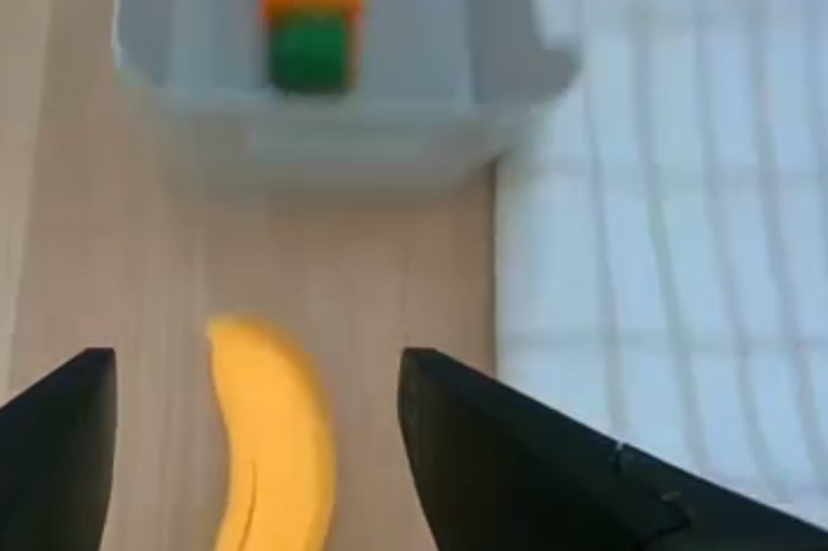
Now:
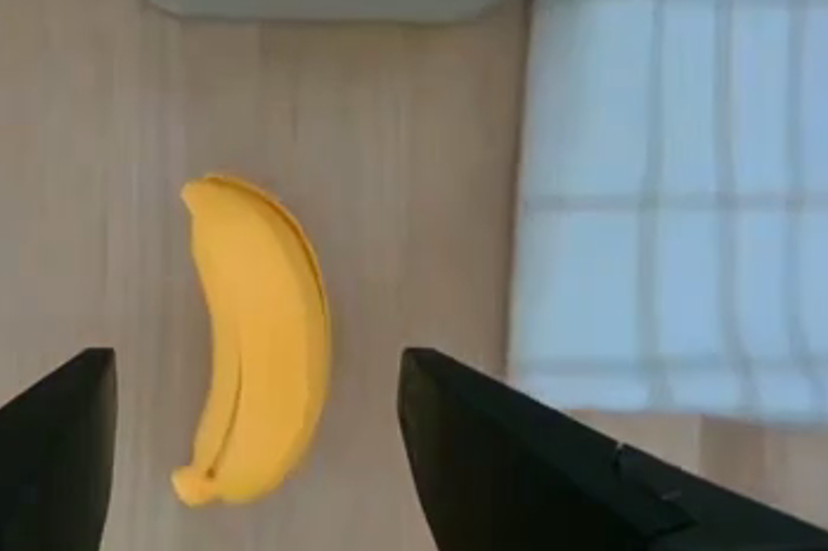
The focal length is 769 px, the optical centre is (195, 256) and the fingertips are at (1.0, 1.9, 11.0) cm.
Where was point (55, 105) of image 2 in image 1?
[99, 262]
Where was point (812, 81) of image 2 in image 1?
[736, 244]
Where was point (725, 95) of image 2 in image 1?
[664, 255]
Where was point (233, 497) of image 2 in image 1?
out of view
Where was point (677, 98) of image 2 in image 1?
[623, 256]
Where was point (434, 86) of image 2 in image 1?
[420, 250]
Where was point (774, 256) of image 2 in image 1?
[730, 391]
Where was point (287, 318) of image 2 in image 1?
[296, 435]
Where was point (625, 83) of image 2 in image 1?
[577, 243]
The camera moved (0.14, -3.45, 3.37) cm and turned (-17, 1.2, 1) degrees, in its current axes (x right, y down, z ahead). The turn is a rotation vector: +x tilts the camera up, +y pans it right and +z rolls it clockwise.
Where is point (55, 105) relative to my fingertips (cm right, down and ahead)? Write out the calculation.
In image 1: (99, 262)
Lens distortion: small
Corrected for the turn = (99, 262) rotated by (17, -1.2, -1) degrees = (76, 29)
Shift in y = 29 - 105 = -76 px
Pixels from centre = 29 - 256 = -227 px
Depth = (focal length * move down - pixels from centre * move ahead) / shift = (769 * (-3.45) - (-227) * 3.37) / (-76) = (-2653.05 - (-764.99)) / (-76) = -1888.06 / (-76) = 24.8 cm
Right of the camera = (x - centre x) * depth / focal length = (55 - 195) * 24.8 / 769 = -4.5 cm
Down from the camera = (y - centre y) * depth / focal length = (105 - 256) * 24.8 / 769 = -4.9 cm
From the fingertips = (right, down, depth) - fingertips = (-4.5, -4.9, 24.8) - (1.0, 1.9, 11.0) = (-5.5, -6.8, 13.8) cm
Between the fingers? no
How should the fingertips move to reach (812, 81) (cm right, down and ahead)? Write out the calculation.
In image 1: (736, 244)
Lens distortion: small
Corrected for the turn = (736, 244) rotated by (17, -1.2, -1) degrees = (737, 0)
Shift in y = 0 - 81 = -81 px
Pixels from centre = 0 - 256 = -256 px
Depth = (focal length * move down - pixels from centre * move ahead) / shift = (769 * (-3.45) - (-256) * 3.37) / (-81) = (-2653.05 - (-862.72)) / (-81) = -1790.33 / (-81) = 22.1 cm
Right of the camera ≈ 18.0 cm
Down from the camera ≈ -5.1 cm
From the fingertips = (right, down, depth) - fingertips = (18.0, -5.1, 22.1) - (1.0, 1.9, 11.0) = (17.0, -7.0, 11.1) cm
Between the fingers? no
